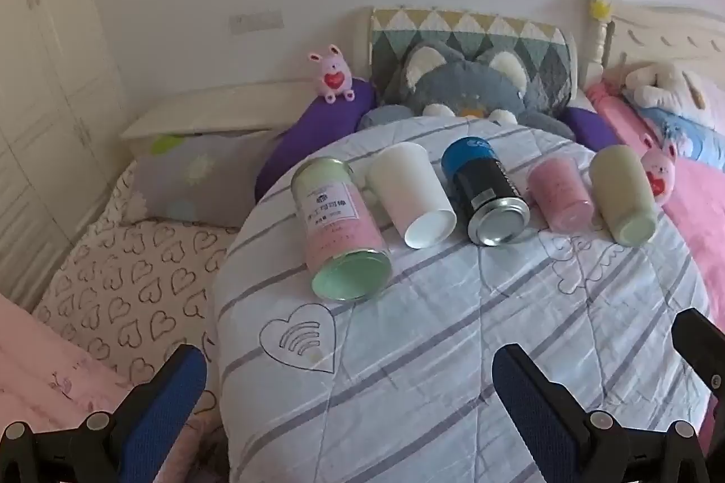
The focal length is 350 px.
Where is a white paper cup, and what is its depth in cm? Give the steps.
Position in the image: (403, 178)
Endpoints: (385, 149), (443, 239)
Size in pixels = sqrt((443 - 385)^2 + (239 - 149)^2) = 107 px
Actual size ≈ 10.0 cm
Distance from the camera = focal length * actual size / size in pixels = 350 * 10.0 / 107 = 32.7 cm
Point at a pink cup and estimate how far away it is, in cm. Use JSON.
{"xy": [558, 188], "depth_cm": 29.4}
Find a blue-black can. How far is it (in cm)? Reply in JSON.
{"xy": [493, 209], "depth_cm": 27.9}
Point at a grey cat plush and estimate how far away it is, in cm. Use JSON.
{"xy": [440, 83], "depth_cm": 85.0}
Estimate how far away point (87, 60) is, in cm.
118.8
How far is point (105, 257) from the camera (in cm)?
97.6
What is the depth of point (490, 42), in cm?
84.8
